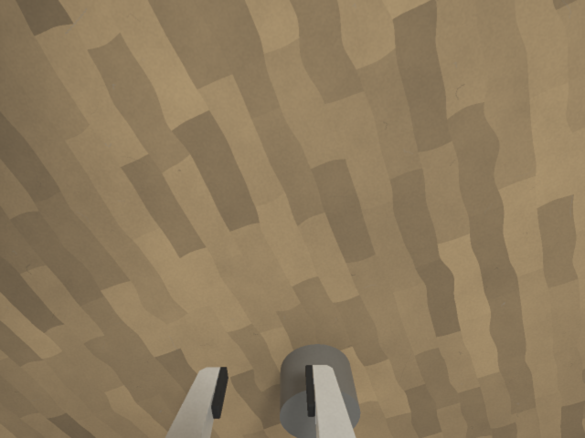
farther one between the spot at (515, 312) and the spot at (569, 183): the spot at (515, 312)
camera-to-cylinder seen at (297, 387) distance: 11.8 centimetres
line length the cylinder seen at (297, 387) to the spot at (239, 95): 10.2 centimetres
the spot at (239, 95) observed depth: 9.4 centimetres
